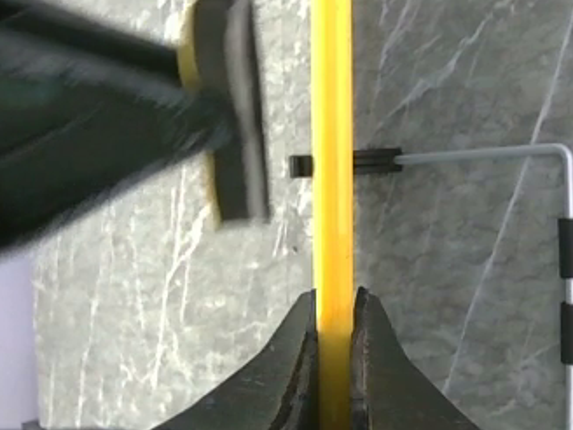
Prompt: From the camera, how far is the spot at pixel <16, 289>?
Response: 34 inches

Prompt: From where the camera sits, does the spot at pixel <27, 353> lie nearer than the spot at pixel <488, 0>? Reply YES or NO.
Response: NO

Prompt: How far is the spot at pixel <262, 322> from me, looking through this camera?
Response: 19 inches

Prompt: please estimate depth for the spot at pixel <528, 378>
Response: 12 inches

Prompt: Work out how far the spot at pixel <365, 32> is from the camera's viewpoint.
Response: 15 inches

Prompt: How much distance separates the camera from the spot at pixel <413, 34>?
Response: 14 inches

